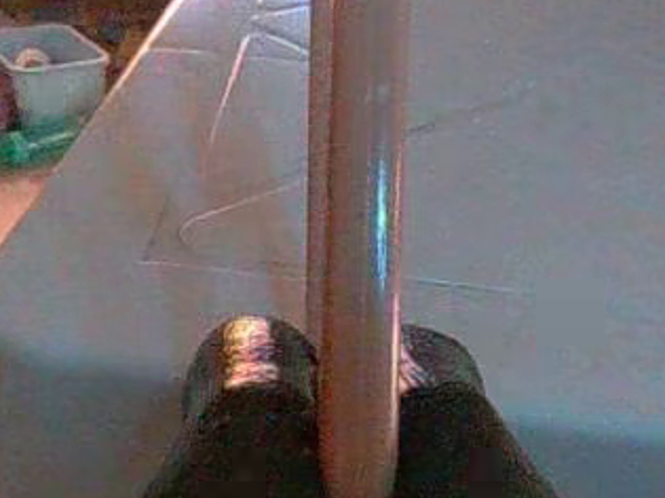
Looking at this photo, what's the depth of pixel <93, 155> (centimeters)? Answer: 18.4 cm
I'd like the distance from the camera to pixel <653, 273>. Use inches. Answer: 6.7 in
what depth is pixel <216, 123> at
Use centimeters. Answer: 20.8 cm
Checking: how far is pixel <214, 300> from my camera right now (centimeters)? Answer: 13.7 cm
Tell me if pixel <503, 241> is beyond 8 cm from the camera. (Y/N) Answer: Y
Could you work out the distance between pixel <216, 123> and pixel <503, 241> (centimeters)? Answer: 7.6 cm
